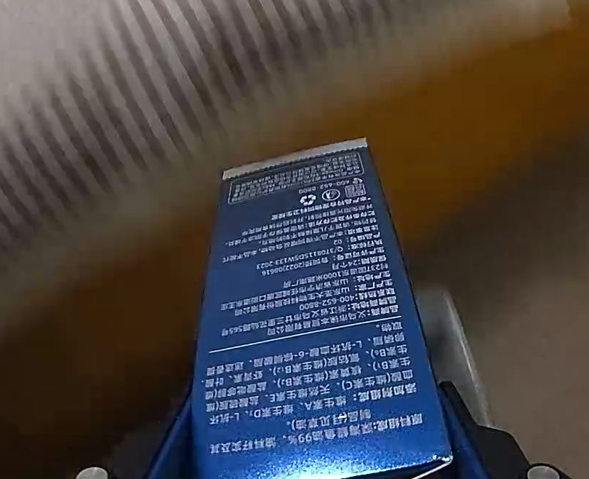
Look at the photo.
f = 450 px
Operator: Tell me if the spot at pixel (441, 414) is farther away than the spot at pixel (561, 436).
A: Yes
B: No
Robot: B
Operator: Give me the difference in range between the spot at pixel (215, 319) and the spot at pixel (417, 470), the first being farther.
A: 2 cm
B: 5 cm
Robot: B
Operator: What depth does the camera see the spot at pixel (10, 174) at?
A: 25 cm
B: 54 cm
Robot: A
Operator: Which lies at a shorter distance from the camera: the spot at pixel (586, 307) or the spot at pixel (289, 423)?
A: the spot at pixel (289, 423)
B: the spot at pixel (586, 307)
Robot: A
